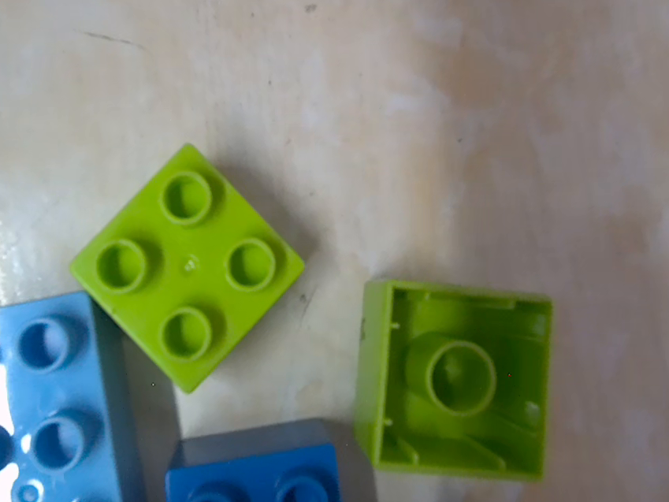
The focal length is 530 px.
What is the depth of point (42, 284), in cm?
11.4
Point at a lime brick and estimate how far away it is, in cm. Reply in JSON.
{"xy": [186, 269], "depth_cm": 9.7}
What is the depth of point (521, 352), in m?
0.10
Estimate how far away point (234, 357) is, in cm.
11.6
